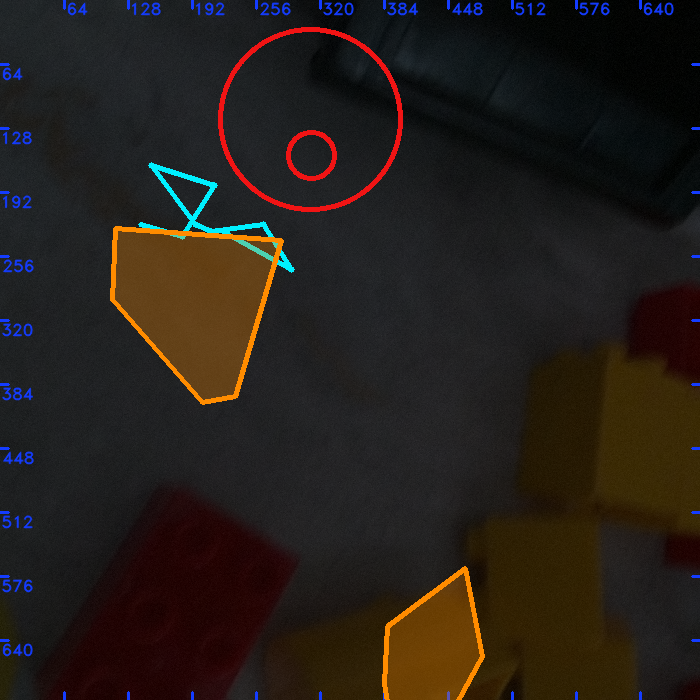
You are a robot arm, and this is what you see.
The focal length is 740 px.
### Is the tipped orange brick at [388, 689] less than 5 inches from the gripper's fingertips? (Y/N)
Y

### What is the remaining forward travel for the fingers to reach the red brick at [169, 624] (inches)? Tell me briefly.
Around 1.4 inches to go.

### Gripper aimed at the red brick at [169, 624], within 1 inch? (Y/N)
N

